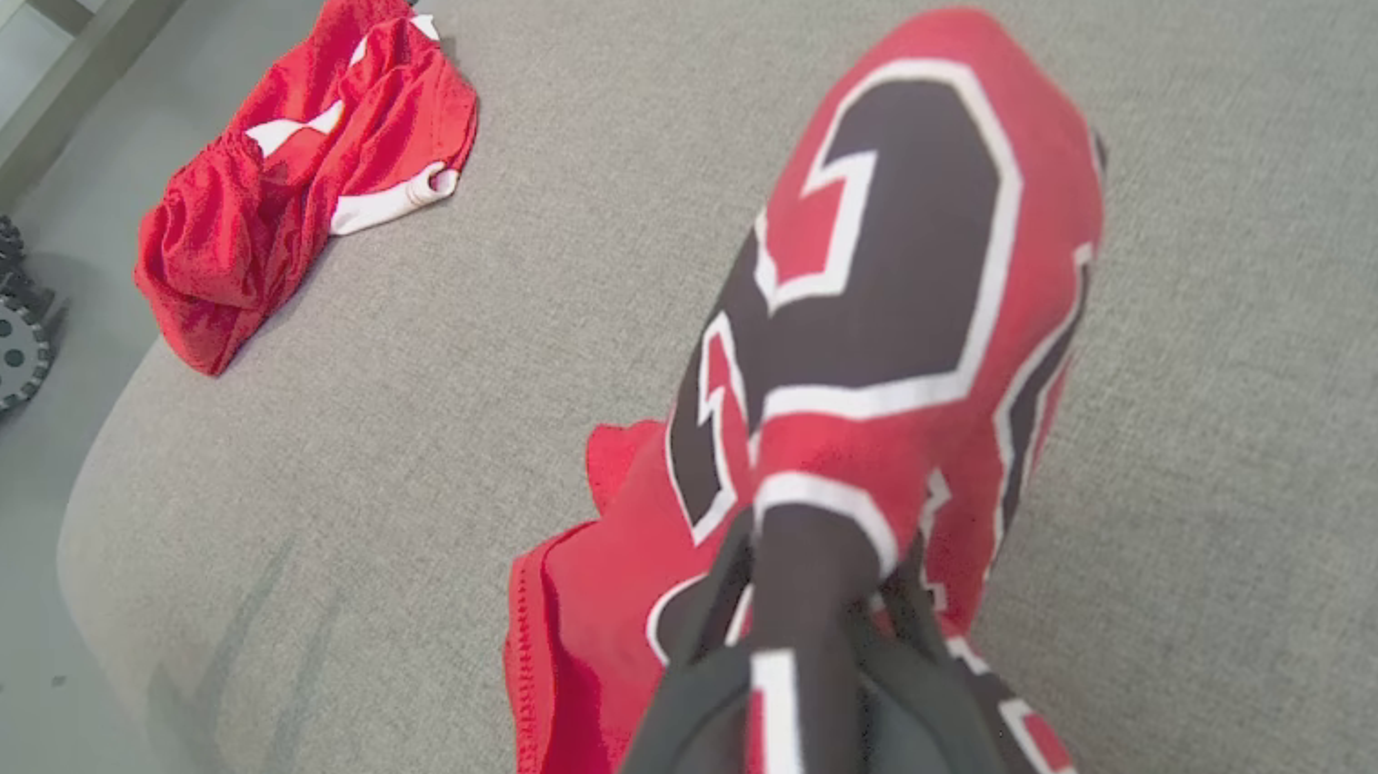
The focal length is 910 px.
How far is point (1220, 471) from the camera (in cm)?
20.5
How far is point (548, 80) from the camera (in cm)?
43.2
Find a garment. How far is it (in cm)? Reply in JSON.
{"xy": [339, 151], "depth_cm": 43.8}
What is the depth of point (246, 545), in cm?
36.2
